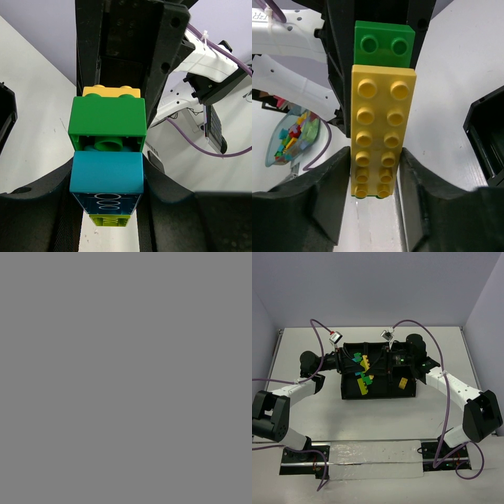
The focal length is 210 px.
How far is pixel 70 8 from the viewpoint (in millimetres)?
606

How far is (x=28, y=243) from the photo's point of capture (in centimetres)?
5.5

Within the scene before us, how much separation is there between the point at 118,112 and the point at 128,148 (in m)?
0.020

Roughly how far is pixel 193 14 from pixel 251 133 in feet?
2.754

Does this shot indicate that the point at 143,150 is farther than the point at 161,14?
Yes

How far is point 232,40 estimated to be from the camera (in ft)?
2.441

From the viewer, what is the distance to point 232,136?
3.985 feet

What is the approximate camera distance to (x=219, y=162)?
55.17 inches

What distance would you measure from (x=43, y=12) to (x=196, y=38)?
0.490m

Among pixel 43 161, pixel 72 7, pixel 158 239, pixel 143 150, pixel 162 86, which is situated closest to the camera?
pixel 158 239

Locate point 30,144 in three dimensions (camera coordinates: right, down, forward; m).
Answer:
(-0.210, 0.040, 0.441)

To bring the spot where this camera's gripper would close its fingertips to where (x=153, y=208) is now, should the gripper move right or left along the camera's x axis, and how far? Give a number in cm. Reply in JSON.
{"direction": "right", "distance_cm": 2.0}

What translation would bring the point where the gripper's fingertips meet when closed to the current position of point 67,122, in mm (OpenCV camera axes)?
(-161, -29, 444)

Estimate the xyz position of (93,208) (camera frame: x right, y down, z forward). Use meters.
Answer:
(-0.018, 0.044, 0.109)

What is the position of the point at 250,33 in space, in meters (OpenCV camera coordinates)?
(0.439, -0.325, 0.733)

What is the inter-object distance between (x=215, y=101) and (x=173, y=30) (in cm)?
39.7

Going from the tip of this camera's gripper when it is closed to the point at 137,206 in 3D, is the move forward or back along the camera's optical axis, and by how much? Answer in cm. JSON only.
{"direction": "back", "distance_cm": 3.4}

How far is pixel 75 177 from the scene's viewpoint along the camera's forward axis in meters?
0.086

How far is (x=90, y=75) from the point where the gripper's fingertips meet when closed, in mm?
58

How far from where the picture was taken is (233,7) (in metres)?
0.665

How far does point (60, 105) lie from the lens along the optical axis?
0.611 metres

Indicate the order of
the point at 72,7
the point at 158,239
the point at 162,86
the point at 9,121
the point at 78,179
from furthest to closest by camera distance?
the point at 72,7 > the point at 9,121 > the point at 162,86 > the point at 78,179 > the point at 158,239

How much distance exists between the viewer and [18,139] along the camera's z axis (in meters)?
0.423

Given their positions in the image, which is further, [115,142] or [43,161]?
[43,161]

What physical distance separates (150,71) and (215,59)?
0.926ft

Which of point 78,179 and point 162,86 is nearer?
point 78,179

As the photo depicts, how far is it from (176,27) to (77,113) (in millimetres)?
106
